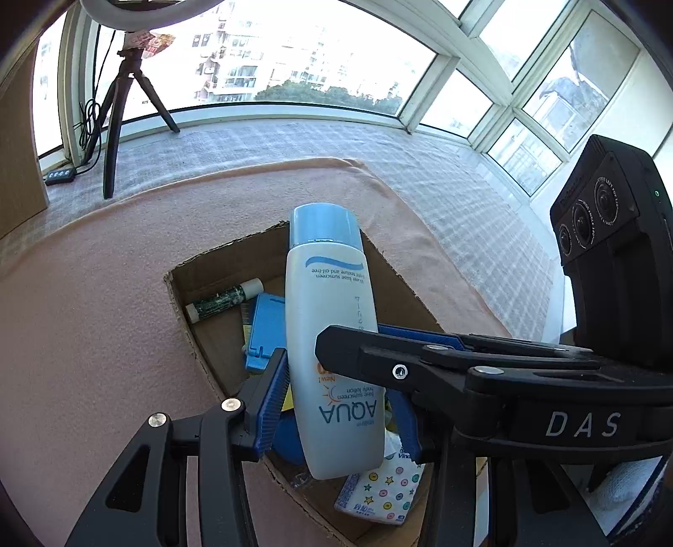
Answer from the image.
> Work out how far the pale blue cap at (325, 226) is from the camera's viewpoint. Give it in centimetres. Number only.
12.9
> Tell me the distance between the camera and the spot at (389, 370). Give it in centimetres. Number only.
7.7
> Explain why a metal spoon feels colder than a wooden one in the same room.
Metal conducts heat away from your hand faster than wood does.
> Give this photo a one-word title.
Grasping
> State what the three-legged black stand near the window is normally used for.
A tripod is normally used to hold a camera, light or similar device steady.
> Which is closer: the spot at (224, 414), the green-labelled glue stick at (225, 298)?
spot at (224, 414)
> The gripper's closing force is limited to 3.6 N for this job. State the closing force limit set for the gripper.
The gripper's closing force is limited to 3.6 N.
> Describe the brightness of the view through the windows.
The view through the windows is very bright and partly washed out.
